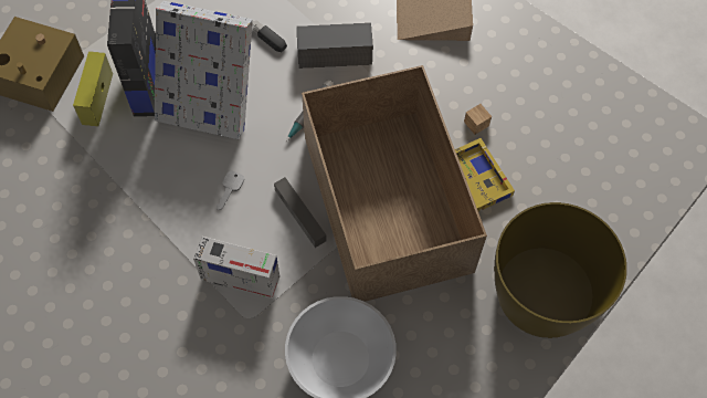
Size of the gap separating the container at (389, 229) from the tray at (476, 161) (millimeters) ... 8
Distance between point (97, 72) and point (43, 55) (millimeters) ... 70
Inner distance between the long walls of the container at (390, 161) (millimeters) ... 137
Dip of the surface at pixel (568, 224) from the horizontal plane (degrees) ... 82
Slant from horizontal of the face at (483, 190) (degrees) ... 0
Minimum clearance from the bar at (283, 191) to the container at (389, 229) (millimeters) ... 10
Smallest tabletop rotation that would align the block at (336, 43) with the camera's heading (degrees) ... 85
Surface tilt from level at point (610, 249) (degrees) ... 84
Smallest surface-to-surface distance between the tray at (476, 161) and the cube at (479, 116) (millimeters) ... 13
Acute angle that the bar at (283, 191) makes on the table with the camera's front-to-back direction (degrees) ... 34
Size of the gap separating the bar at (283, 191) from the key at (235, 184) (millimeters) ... 38
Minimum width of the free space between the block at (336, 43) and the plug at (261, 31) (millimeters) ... 13
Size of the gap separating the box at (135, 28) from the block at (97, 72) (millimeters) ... 29
